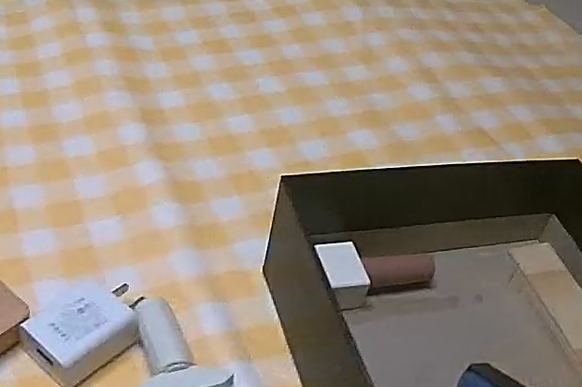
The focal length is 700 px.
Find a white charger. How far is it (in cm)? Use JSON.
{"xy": [78, 333], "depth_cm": 31.5}
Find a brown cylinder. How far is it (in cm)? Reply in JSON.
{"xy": [398, 273], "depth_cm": 37.5}
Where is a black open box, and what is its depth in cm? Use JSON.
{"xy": [319, 371], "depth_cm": 30.5}
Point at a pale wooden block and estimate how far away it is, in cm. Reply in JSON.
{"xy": [553, 273], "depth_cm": 37.9}
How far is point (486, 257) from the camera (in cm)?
40.6
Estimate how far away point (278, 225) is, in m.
0.350
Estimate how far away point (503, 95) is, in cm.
54.5
